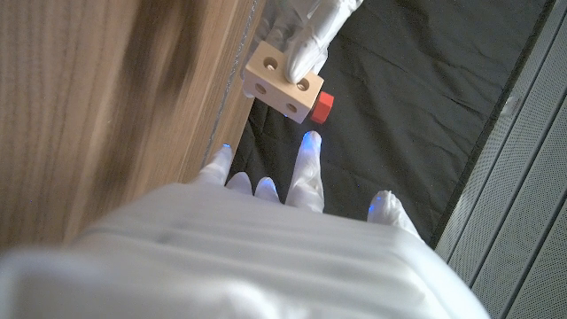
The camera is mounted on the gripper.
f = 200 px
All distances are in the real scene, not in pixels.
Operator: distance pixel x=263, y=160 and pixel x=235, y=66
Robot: about 33.1 centimeters
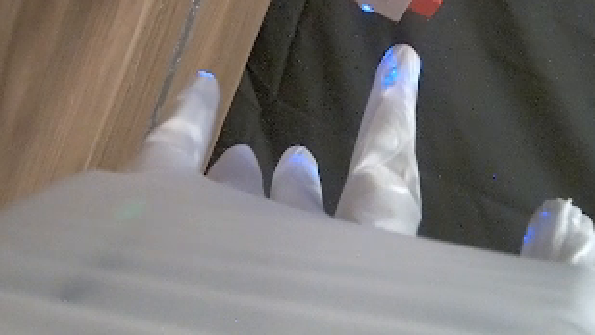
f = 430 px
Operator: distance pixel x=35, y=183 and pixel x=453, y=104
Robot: about 56.0 centimeters
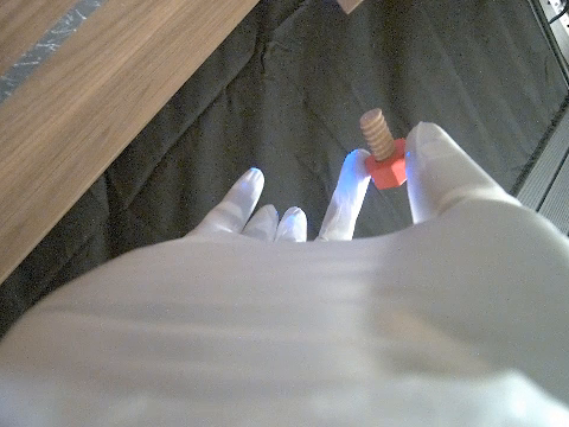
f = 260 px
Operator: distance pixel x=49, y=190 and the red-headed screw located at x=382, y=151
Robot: about 43.9 centimeters
